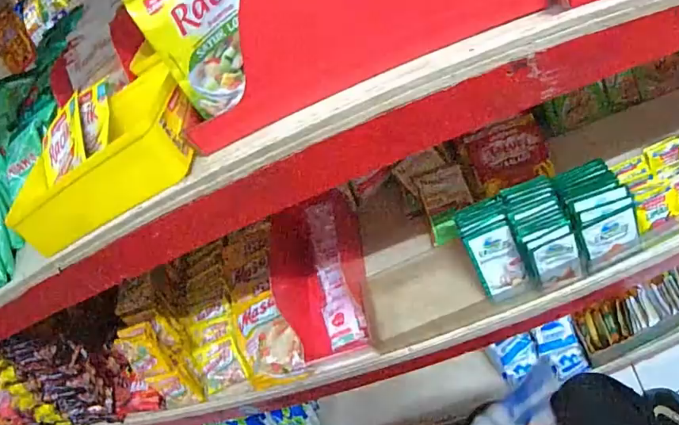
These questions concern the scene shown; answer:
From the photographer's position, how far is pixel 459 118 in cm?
34.9

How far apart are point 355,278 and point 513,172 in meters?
0.288

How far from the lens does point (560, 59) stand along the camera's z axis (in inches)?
12.24

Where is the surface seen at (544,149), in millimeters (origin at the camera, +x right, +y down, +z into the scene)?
(311, -97, 692)

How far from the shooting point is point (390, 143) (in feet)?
1.182

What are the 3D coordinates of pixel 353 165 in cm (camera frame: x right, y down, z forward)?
(1.1, -3.6, 37.4)

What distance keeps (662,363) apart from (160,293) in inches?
39.36

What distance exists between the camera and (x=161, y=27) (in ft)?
1.028

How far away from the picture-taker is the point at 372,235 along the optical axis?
78.8 cm

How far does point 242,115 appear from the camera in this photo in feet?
1.336

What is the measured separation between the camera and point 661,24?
0.285 m

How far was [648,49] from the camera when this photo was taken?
30.1 centimetres

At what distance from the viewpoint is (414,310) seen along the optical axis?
66.6 cm

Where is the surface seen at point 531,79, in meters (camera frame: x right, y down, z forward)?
(0.137, -0.097, 0.324)
